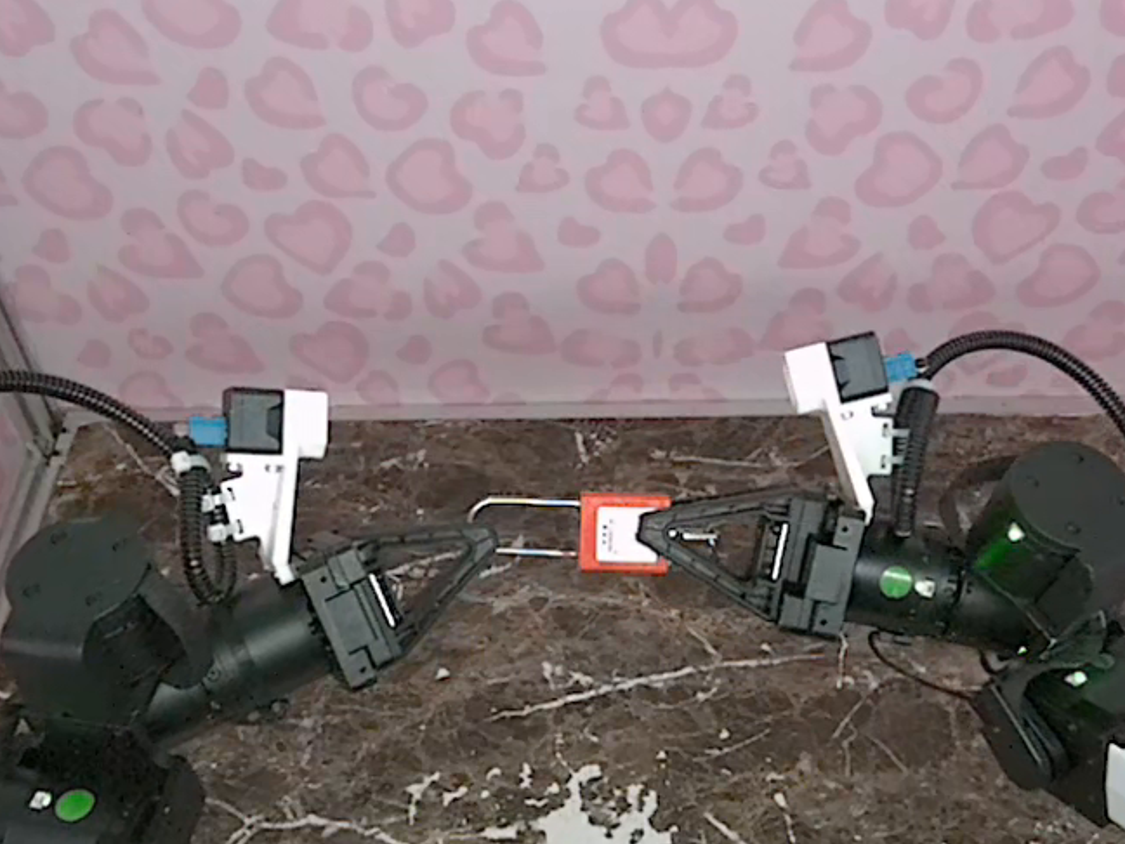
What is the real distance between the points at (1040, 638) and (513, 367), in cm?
72.9
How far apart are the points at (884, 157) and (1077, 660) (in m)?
0.591
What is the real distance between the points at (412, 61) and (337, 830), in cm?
58.5
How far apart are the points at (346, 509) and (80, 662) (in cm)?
66.0
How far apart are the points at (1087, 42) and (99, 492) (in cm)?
91.4
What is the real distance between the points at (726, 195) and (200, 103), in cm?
42.9
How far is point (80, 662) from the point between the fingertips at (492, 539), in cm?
21.7
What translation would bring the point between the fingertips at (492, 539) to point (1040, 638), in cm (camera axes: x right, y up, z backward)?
25.5, -4.4, 6.5
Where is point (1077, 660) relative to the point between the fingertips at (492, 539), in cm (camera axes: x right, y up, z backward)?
27.7, -5.6, 5.1
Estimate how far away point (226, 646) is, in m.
0.592
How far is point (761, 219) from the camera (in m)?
1.113
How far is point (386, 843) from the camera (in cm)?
95.3
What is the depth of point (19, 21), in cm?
96.4
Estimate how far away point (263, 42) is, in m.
0.982
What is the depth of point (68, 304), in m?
1.165
